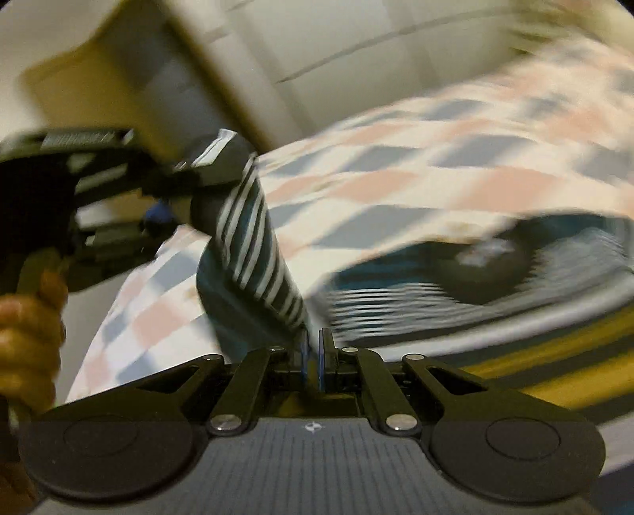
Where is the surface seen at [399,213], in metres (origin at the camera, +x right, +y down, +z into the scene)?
(0.152, -0.096, 0.497)

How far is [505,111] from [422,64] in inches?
47.24

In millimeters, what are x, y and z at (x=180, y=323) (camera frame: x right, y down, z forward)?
(-281, 117, 578)

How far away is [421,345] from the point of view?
12.08 inches

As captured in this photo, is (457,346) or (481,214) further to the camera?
(481,214)

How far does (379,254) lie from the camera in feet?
1.387

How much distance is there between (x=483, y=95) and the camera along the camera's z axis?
64.1 centimetres

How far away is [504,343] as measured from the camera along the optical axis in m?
0.253

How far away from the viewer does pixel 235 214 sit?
170mm

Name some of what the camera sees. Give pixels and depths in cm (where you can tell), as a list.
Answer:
- checked bedspread (416,174): 55.5 cm
- striped garment (254,238)

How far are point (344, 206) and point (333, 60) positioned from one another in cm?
144.4

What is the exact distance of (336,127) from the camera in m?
0.998

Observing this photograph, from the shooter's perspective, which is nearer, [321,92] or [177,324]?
[177,324]

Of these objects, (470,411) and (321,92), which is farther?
(321,92)

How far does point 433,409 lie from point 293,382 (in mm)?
47

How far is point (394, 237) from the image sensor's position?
459mm

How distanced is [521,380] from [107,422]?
308 millimetres

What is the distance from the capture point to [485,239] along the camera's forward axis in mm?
359
